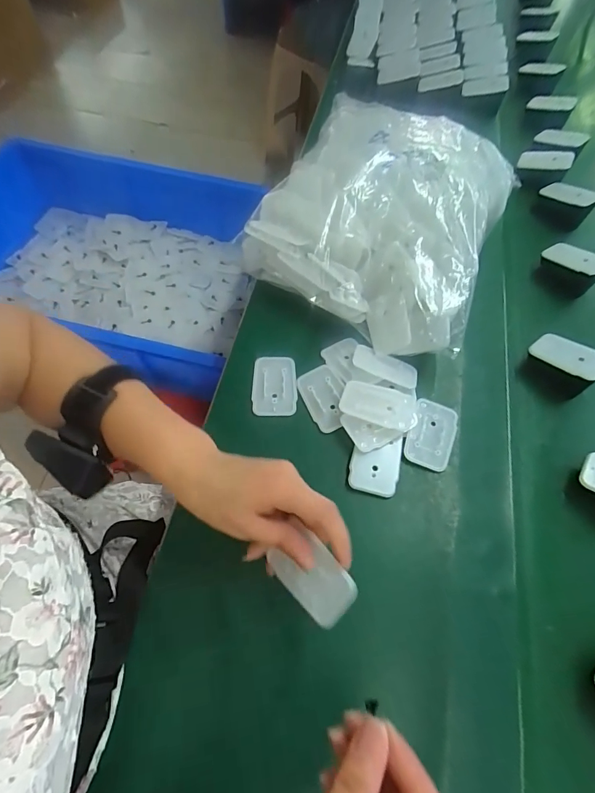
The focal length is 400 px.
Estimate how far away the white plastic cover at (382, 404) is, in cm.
39.1
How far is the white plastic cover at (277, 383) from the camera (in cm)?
42.2
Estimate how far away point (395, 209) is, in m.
0.42
